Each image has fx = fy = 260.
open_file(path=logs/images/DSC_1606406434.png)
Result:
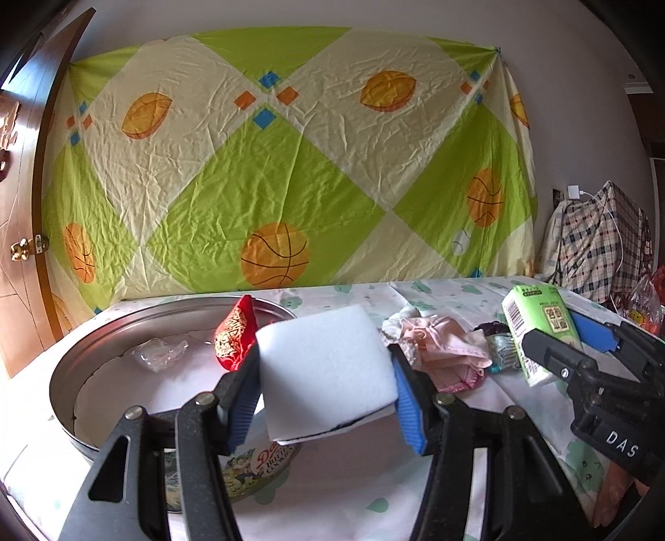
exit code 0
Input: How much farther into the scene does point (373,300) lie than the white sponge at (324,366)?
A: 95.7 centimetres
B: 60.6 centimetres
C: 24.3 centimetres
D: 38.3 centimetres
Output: D
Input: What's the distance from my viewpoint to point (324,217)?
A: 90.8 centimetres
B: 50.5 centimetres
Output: B
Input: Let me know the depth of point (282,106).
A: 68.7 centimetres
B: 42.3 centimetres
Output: B
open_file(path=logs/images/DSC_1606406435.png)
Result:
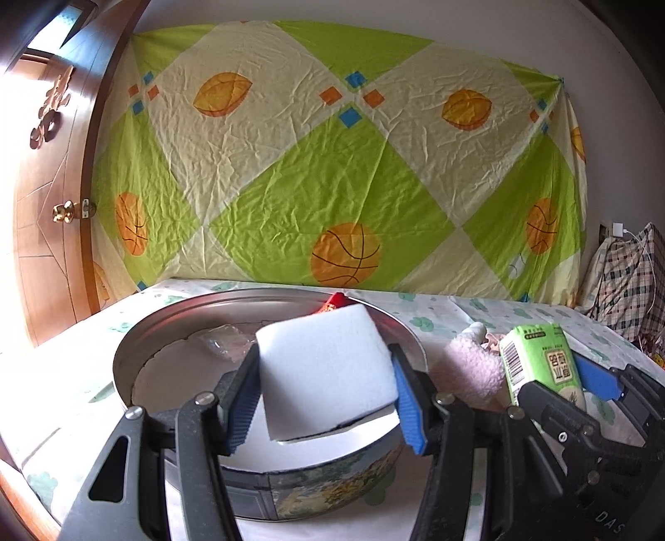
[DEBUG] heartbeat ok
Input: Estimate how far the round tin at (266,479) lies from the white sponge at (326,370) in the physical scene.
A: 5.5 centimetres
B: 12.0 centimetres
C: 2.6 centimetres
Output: A
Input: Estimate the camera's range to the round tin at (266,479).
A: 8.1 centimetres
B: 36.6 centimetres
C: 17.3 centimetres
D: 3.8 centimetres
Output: A
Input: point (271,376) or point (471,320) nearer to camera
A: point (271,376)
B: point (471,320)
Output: A
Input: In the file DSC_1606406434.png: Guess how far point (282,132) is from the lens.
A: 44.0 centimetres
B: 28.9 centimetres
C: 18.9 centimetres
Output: A
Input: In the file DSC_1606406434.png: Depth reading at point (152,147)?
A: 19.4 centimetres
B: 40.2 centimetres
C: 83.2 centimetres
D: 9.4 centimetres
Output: B
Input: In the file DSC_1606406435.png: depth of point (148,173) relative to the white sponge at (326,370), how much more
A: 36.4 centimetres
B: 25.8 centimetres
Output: A
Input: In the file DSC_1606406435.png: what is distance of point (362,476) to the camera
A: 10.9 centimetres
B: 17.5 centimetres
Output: A
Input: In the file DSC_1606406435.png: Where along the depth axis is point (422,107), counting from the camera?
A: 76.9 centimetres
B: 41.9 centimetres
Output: B
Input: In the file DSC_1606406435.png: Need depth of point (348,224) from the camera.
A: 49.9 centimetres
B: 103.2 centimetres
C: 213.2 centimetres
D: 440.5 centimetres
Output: A
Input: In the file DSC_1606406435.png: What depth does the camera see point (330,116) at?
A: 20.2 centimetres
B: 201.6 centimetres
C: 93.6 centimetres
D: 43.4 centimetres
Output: D
